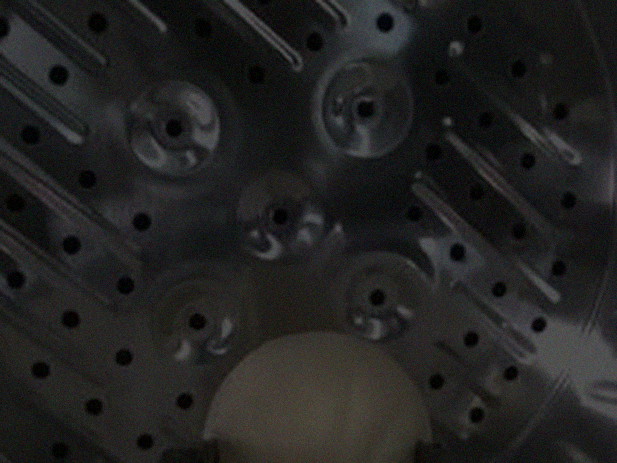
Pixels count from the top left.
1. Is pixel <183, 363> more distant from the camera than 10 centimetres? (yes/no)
Yes
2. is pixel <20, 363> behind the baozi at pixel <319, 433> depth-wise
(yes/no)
Yes
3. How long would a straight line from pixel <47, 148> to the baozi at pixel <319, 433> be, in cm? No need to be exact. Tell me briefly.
Approximately 14 centimetres.
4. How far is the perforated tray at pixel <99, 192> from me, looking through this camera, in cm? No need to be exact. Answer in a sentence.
It's roughly 26 centimetres from the lens.
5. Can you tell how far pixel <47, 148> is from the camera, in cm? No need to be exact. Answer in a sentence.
That's 26 centimetres.
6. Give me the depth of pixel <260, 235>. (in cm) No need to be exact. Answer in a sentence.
The depth is 27 centimetres.
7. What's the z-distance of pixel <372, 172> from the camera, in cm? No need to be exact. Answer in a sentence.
That's 28 centimetres.
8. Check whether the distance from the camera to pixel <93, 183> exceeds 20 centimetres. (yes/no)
Yes
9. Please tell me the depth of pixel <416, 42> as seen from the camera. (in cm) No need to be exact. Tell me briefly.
28 centimetres.
